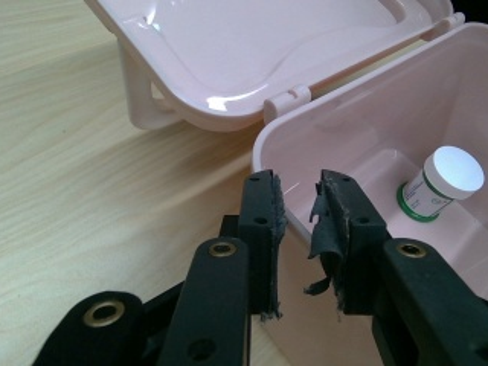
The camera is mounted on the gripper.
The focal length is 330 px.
Input: Getting the small white bottle at (x=450, y=179) to the white latch at (x=293, y=98) means moving it which way on screen, right or left?
Output: Left
Input: If the gripper picked up the small white bottle at (x=450, y=179), would it bring it closer to the camera or farther from the camera to place it at the white latch at (x=293, y=98)?
Output: Closer
Input: I'm curious, is the small white bottle at (x=450, y=179) narrower than 6.9 cm? Reply YES or NO.
Output: YES
Input: In the displayed image, does the small white bottle at (x=450, y=179) lie down or up relative to the white latch at (x=293, y=98)?
Output: Down
